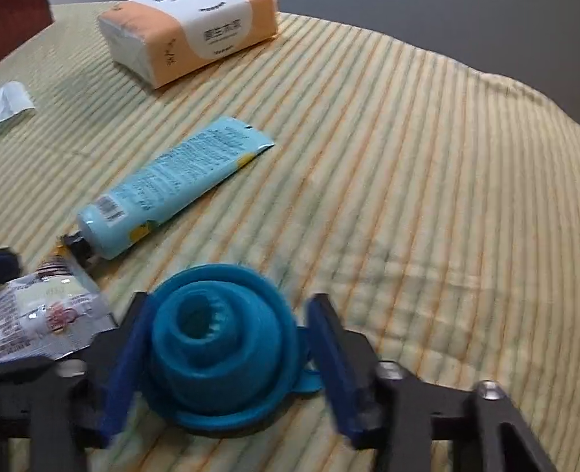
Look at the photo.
**Please determine whether the collapsible blue silicone funnel near (223, 351) is closer to the camera than the yellow striped tablecloth near (429, 213).**
Yep

**Looking at this photo, would you say the spot at pixel (270, 109) is nearer to the camera than the spot at pixel (27, 401)?**
Nope

**How far are the yellow striped tablecloth near (429, 213) and the collapsible blue silicone funnel near (223, 351) from each other?**
11.7 cm

**Which lies at the greater depth: the spot at pixel (197, 258) or the spot at pixel (104, 71)?**
The spot at pixel (104, 71)

